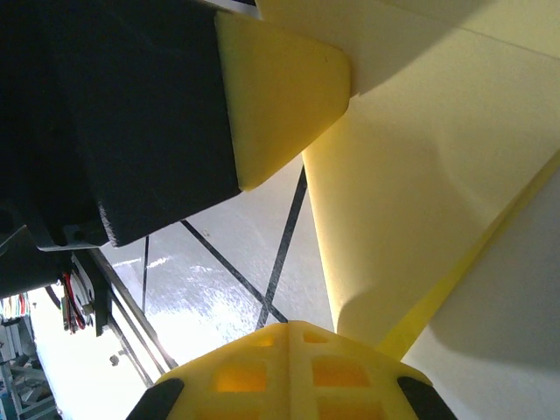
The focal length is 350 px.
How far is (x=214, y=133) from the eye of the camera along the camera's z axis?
0.07 metres

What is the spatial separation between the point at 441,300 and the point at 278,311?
0.213 ft

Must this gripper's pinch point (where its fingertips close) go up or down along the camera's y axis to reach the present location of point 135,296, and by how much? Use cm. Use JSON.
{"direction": "down", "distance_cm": 2.4}

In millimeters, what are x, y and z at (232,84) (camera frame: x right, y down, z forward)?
(-9, -24, 64)

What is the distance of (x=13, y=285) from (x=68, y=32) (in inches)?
12.98

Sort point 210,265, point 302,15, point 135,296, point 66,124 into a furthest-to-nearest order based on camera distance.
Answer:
point 135,296 > point 210,265 > point 302,15 > point 66,124

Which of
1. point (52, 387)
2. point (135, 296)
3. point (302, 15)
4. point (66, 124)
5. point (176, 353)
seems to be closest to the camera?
point (66, 124)

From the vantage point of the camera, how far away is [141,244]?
218mm

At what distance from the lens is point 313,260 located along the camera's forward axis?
114 mm

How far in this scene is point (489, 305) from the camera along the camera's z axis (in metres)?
0.08

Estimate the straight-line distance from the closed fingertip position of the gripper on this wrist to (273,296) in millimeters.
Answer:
41

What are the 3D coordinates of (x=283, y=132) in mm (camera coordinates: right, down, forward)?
(1, -18, 75)

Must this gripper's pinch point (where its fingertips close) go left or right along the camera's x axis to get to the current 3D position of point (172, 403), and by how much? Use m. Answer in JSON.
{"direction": "left", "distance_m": 0.020}

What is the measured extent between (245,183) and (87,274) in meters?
0.27

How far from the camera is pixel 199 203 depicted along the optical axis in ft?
0.25

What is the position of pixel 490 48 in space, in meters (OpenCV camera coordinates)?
(0.042, -0.033, 0.068)

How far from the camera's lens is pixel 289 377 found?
64 millimetres

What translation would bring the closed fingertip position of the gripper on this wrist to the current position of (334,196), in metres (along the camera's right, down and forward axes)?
(0.014, -0.040, 0.010)

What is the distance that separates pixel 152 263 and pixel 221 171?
15.9 centimetres

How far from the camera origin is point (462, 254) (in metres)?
0.08

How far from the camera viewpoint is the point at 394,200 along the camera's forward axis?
89mm

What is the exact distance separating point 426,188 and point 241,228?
77mm

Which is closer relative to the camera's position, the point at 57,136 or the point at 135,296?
the point at 57,136

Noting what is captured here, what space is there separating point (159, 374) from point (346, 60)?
239 millimetres

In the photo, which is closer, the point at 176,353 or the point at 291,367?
the point at 291,367

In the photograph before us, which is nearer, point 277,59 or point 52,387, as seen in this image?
point 277,59

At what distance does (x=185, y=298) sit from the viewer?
0.19 meters
